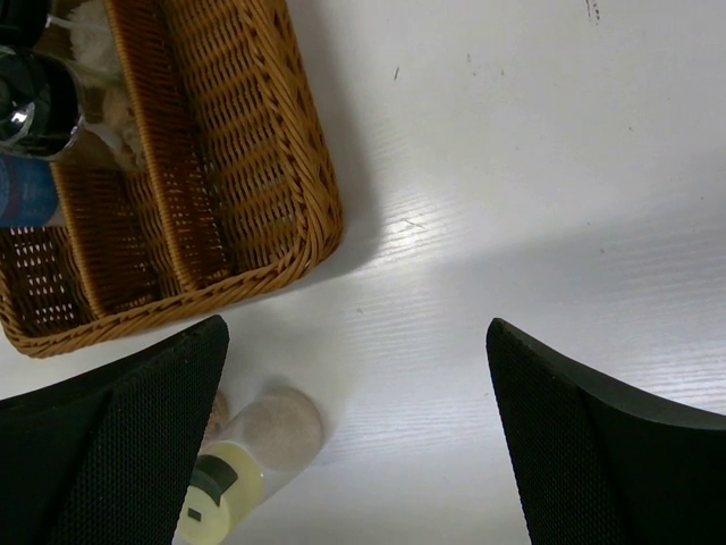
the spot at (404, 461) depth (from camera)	31.9 centimetres
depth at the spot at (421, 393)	30.9 centimetres
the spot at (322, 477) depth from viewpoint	34.3 centimetres
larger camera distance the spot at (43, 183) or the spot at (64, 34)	The spot at (43, 183)
